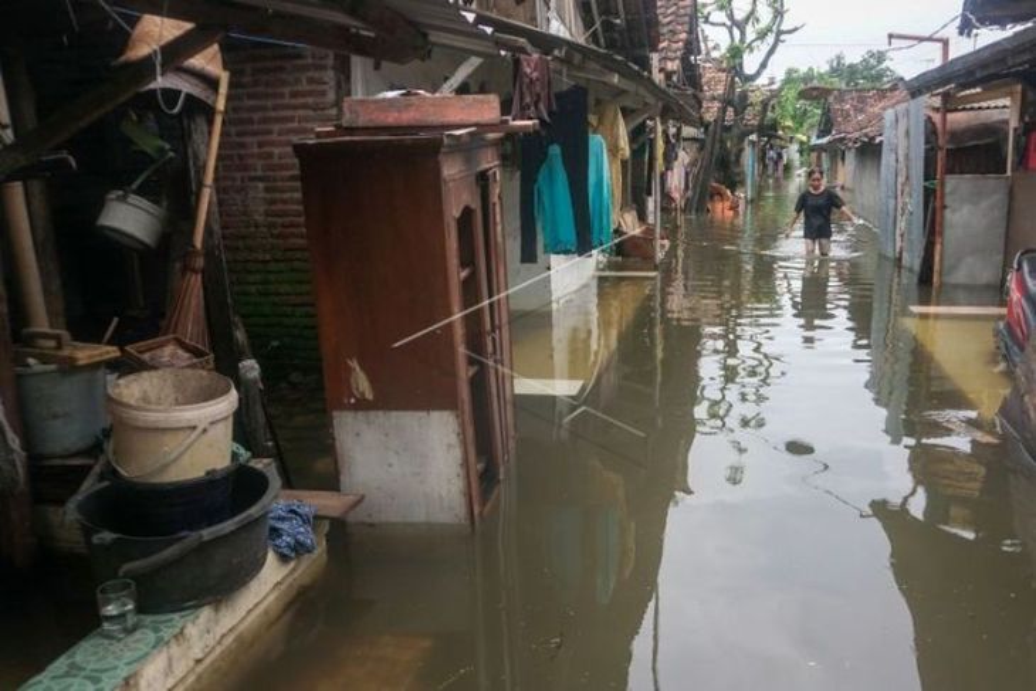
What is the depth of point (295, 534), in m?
4.746
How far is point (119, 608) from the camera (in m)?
3.672
